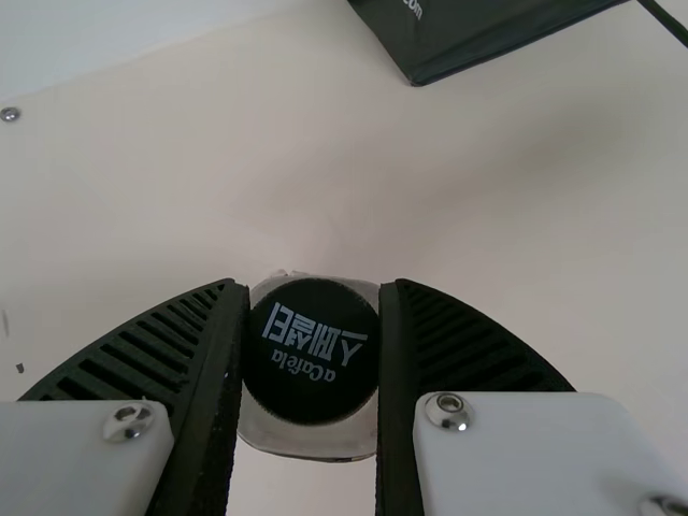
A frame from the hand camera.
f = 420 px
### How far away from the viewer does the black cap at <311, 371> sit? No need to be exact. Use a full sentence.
In this image, the depth of the black cap at <311, 371> is roughly 108 millimeters.

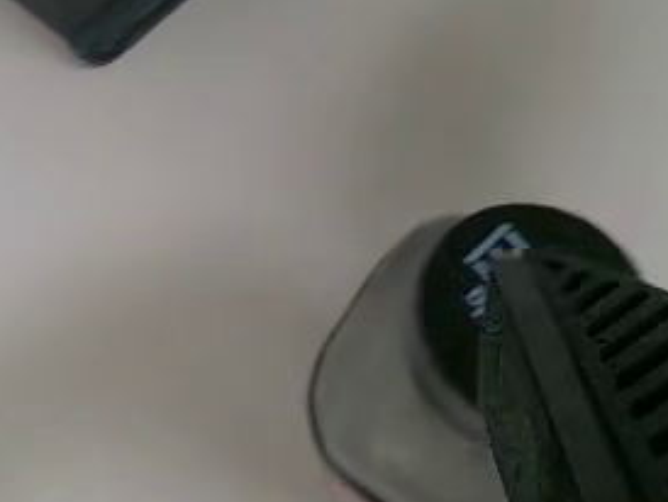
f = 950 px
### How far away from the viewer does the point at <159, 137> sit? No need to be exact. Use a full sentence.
In this image, the depth of the point at <159, 137> is roughly 349 millimeters.

